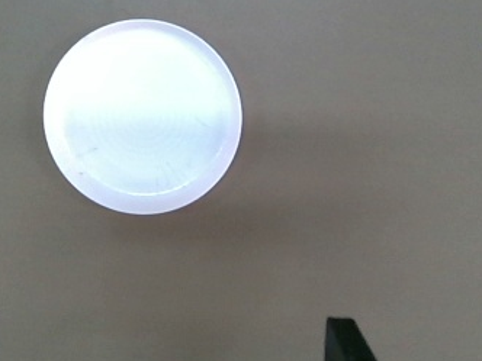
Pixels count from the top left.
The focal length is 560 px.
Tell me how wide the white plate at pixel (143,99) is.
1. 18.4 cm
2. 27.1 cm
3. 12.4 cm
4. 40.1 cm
1
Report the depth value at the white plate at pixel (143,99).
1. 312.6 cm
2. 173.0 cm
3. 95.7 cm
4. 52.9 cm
4
